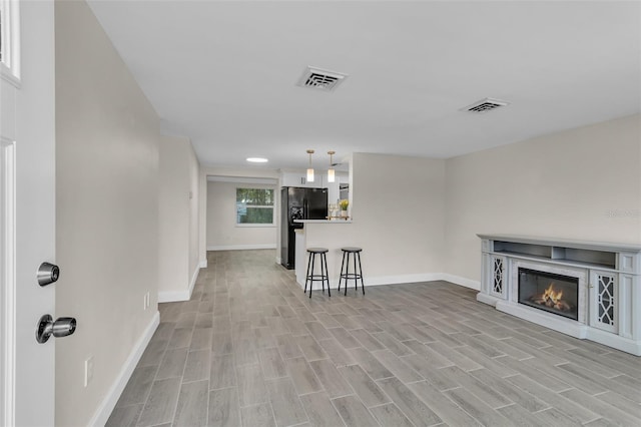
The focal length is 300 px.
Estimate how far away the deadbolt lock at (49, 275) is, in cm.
76.7
